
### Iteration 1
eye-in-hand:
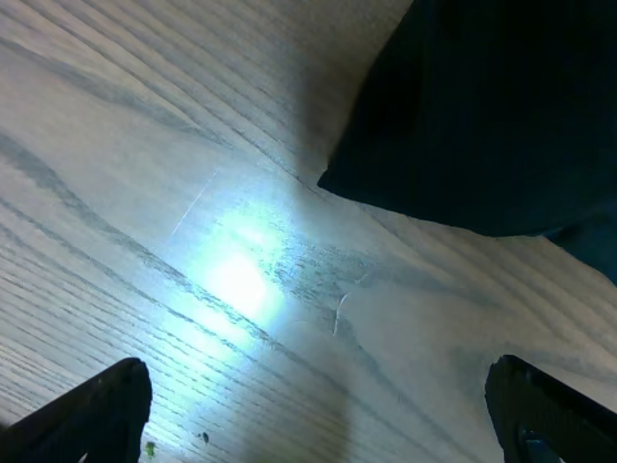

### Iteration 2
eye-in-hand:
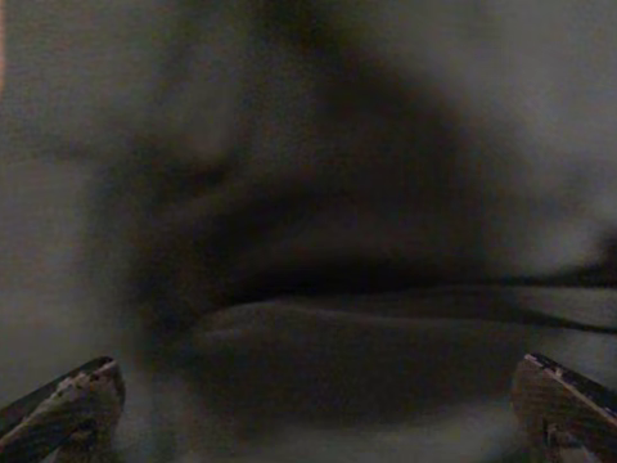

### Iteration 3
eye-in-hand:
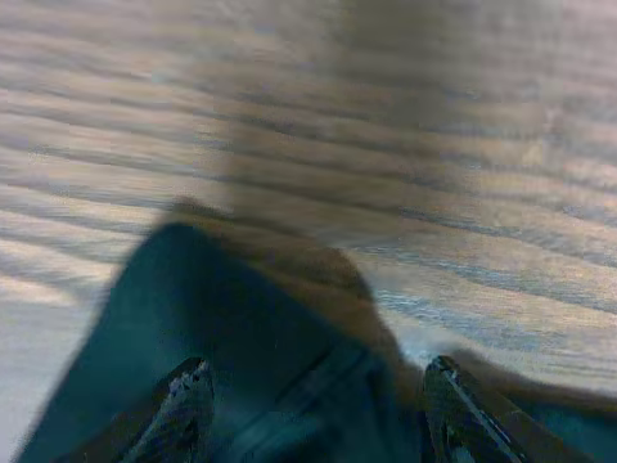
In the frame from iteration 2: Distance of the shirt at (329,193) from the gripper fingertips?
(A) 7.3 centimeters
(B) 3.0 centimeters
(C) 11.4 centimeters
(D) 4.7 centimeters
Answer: (A)

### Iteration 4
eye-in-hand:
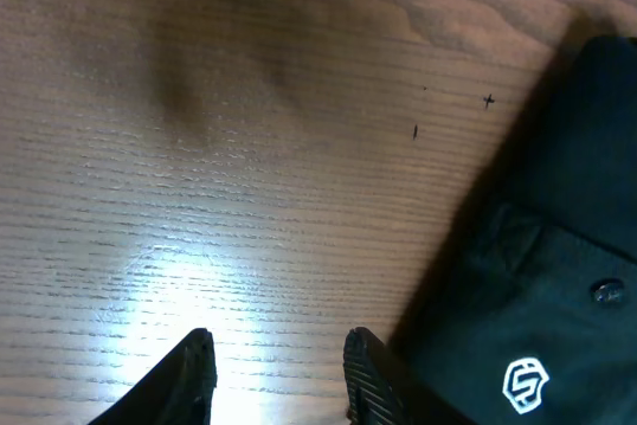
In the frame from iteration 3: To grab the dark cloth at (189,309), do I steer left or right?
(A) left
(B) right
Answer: (A)
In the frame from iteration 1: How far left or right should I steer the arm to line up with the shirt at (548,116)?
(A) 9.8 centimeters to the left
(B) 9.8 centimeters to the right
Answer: (B)
